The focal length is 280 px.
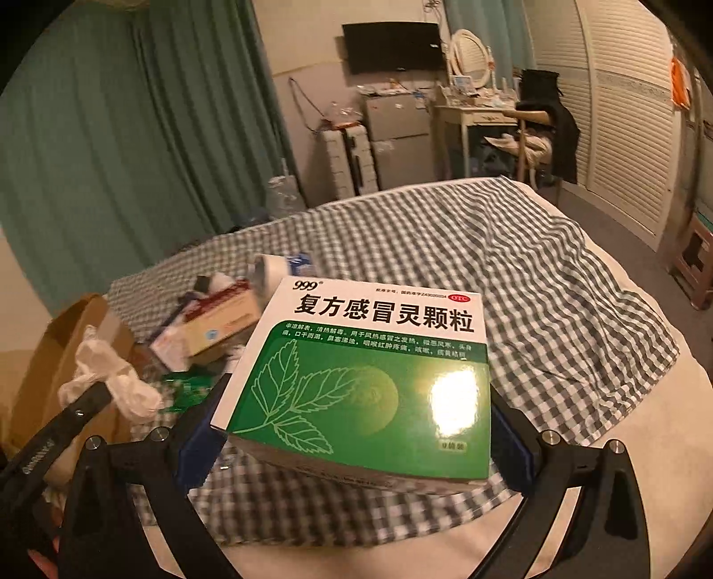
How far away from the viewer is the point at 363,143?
144.2cm

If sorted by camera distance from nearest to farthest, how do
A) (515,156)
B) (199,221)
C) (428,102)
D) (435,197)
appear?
(435,197), (515,156), (428,102), (199,221)

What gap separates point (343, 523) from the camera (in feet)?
0.544

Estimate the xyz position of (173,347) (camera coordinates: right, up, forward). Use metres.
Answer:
(-0.245, -0.065, 0.304)

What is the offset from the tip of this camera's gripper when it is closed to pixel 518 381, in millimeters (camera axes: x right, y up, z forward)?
(157, -44, 96)

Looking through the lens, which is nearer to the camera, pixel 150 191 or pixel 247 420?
pixel 247 420

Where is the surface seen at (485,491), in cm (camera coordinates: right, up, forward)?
(10.3, -15.4, 16.0)

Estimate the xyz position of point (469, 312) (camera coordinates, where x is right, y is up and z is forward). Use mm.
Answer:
(44, -6, 100)

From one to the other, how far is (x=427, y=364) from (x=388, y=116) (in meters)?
1.711

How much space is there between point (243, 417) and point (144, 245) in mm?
1541

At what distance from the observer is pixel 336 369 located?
89 mm

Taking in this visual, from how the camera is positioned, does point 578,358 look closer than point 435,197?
Yes

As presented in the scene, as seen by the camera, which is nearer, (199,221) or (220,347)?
(220,347)

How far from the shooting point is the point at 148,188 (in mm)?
1261

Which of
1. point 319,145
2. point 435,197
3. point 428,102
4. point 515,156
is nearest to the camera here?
point 435,197

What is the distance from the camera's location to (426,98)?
1.373 meters

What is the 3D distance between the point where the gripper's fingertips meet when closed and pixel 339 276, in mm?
269

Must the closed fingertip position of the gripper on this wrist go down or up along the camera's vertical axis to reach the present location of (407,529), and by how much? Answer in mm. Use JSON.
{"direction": "down", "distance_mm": 143}

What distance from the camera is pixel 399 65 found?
138.6 centimetres

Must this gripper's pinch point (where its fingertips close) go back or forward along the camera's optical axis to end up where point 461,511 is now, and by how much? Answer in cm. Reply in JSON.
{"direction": "forward", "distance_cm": 2.4}

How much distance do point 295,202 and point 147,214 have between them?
37.62 inches

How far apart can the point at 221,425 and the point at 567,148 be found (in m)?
1.690

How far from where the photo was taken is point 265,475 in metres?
0.208

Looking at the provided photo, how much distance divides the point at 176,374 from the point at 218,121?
198.1 cm

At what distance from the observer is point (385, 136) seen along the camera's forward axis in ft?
4.731

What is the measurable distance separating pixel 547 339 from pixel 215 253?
22.43 inches

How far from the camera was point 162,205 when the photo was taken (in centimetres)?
141.3
